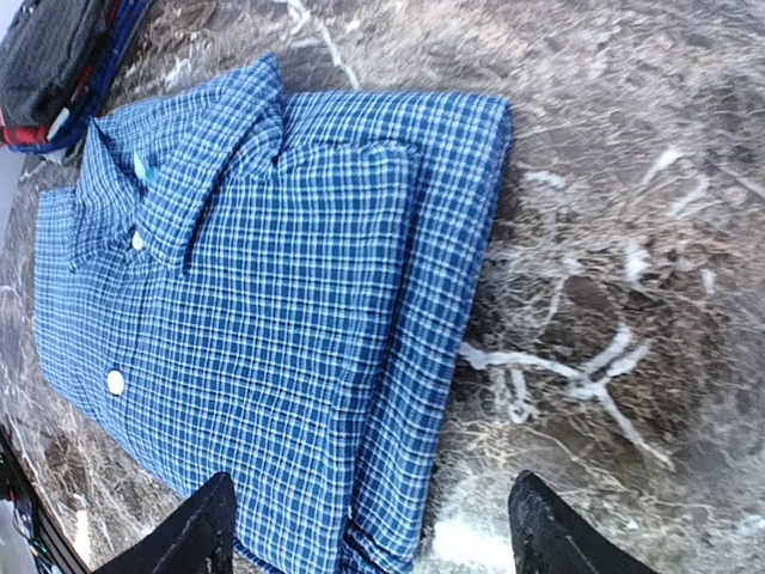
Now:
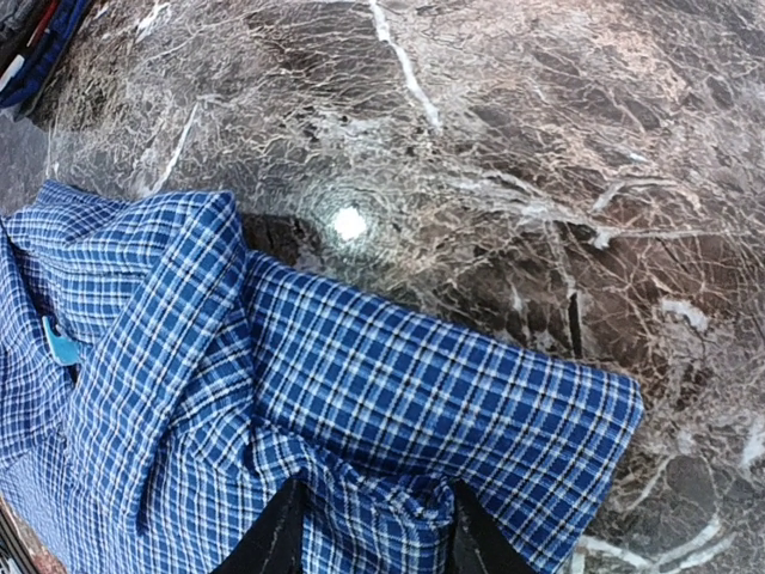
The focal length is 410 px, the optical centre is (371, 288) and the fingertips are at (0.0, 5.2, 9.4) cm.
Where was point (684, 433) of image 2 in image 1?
[569, 259]
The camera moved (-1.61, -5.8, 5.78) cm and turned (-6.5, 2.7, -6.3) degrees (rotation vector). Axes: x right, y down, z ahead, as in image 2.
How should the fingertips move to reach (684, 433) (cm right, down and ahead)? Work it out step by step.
Match in image 1: (569, 259)
Lens distortion: too large to triangulate
Estimated depth ≈ 8.3 cm
Right of the camera ≈ 8.4 cm
Down from the camera ≈ 3.9 cm
From the fingertips = (right, down, depth) - fingertips = (8.4, 3.9, 8.3) - (0.0, 5.2, 9.4) = (8.4, -1.3, -1.1) cm
Would closing now pinch that exact spot? no
